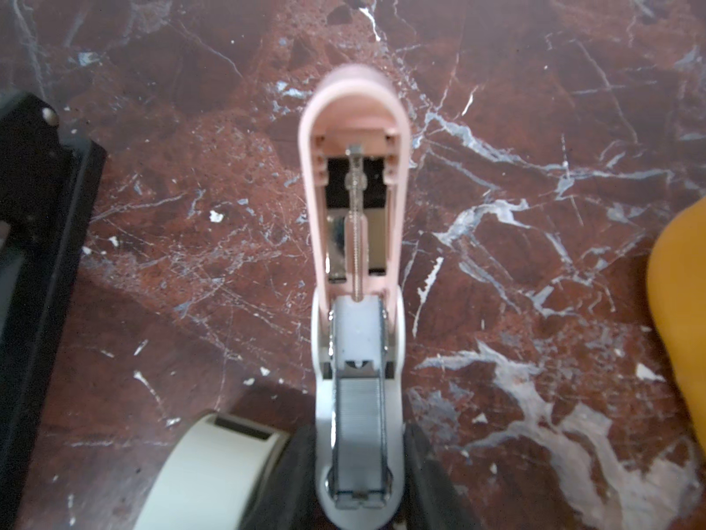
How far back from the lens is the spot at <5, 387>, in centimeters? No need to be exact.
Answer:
~10 centimeters
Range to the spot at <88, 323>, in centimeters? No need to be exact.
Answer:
~11 centimeters
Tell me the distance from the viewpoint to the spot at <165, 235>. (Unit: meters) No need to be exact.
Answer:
~0.13 meters
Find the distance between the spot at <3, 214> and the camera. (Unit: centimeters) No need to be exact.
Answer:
~10 centimeters
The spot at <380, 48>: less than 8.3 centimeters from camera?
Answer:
no
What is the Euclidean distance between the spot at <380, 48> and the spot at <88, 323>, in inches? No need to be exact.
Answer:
~7 inches
